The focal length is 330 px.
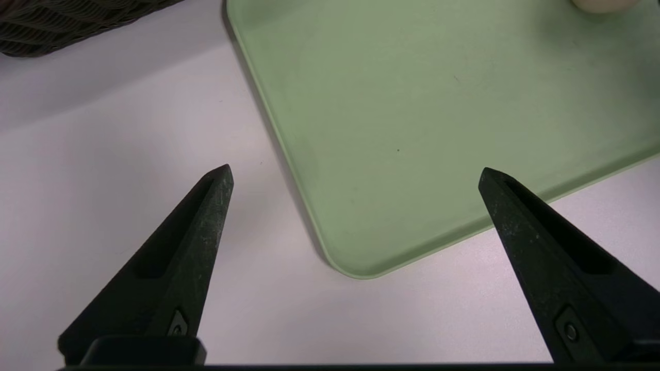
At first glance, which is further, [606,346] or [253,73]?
[253,73]

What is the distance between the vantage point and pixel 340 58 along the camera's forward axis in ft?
0.91

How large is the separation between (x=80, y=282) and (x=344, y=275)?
0.21 metres

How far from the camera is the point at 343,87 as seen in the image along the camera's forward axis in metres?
0.28

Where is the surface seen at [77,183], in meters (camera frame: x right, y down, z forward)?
(-0.204, -0.004, 0.266)

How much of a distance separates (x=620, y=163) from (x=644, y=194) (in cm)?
3.5

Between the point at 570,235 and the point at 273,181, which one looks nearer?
the point at 570,235

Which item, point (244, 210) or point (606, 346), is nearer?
point (606, 346)

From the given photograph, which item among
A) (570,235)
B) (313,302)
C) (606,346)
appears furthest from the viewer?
(313,302)

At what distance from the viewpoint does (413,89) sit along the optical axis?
28.0 centimetres

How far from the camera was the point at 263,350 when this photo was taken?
0.27 meters

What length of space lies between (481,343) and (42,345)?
353 millimetres

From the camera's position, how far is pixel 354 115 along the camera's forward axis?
27.7 centimetres

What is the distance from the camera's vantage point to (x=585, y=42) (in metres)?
0.29

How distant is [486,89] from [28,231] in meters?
0.39

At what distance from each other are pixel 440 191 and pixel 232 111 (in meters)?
0.19

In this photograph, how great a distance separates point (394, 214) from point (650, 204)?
225 mm

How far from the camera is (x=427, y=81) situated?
0.921 feet

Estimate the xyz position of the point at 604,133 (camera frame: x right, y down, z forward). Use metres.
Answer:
(0.239, -0.047, 0.286)

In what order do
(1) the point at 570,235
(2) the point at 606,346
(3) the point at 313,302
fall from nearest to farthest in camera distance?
(2) the point at 606,346 → (1) the point at 570,235 → (3) the point at 313,302

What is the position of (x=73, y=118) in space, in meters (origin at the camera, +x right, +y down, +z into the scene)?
(-0.209, -0.057, 0.268)

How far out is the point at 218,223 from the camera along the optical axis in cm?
10.9

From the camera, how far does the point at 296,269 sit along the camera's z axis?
27.1 cm
